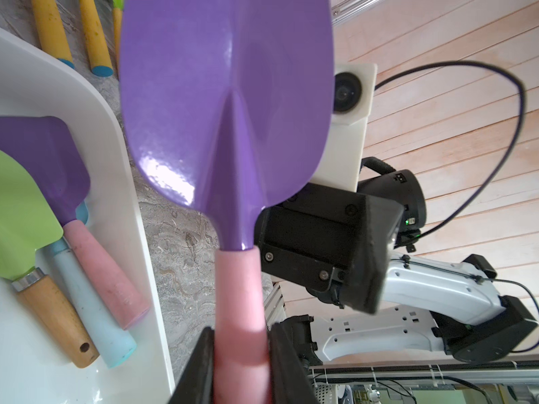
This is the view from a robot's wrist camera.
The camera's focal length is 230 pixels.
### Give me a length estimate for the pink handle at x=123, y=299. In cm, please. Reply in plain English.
A ruler laid along the pink handle at x=123, y=299 would read about 10.0 cm.

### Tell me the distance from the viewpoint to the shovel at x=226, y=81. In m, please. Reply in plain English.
Seen from the camera, the shovel at x=226, y=81 lies at a depth of 0.074 m.

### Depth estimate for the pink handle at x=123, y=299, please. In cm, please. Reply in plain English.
Relative to the camera, the pink handle at x=123, y=299 sits at a depth of 18.9 cm.

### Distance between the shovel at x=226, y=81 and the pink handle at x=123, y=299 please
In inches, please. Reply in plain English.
The distance from the shovel at x=226, y=81 to the pink handle at x=123, y=299 is 7.3 in.

